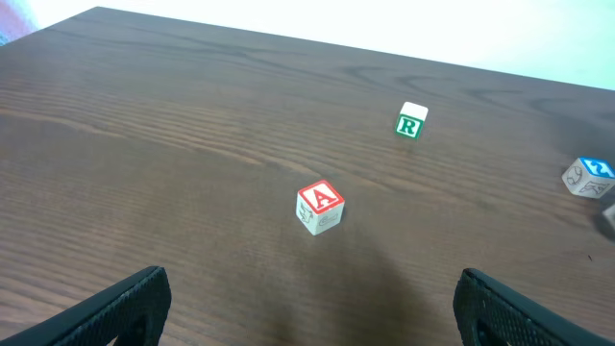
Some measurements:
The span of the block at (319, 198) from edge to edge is 1.6 in.
